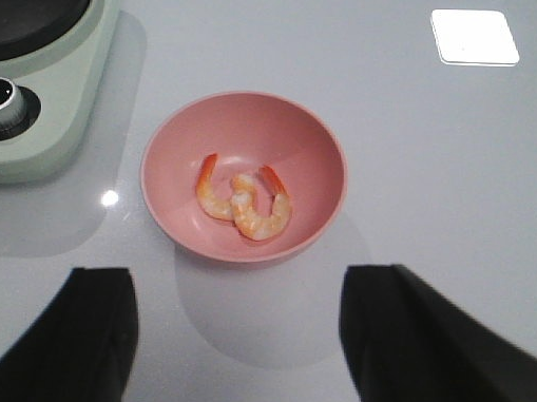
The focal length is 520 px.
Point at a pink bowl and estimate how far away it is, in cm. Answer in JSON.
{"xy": [254, 130], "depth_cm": 39.2}
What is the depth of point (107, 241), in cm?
37.8
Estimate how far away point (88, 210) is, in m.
0.393
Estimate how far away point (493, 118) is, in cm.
43.8
